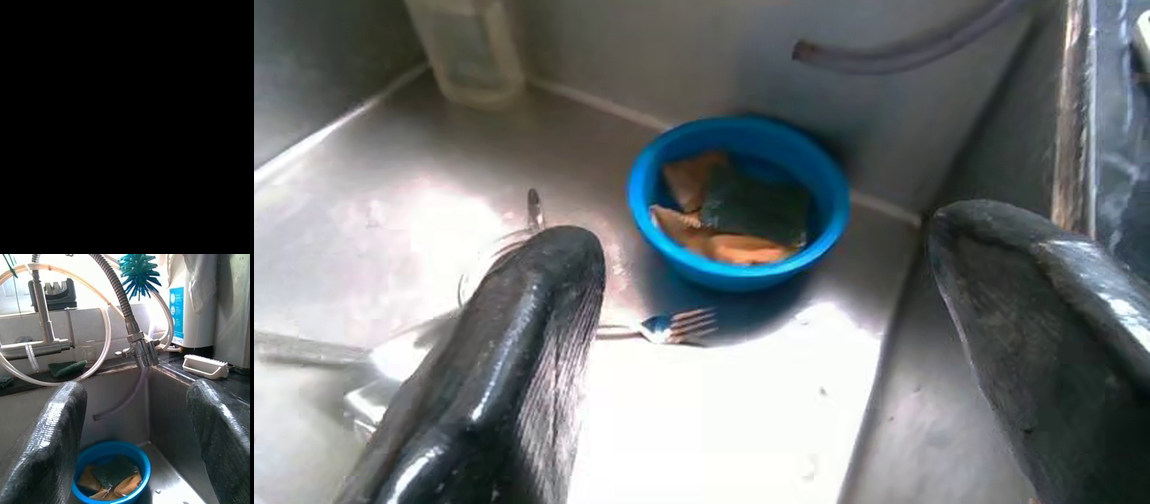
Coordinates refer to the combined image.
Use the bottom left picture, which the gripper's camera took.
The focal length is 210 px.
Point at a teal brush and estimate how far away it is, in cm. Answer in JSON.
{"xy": [139, 272], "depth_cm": 29.0}
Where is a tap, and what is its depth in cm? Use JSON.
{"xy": [139, 351], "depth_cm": 29.2}
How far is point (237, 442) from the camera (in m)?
0.061
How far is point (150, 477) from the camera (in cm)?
43.3
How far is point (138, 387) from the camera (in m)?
0.478
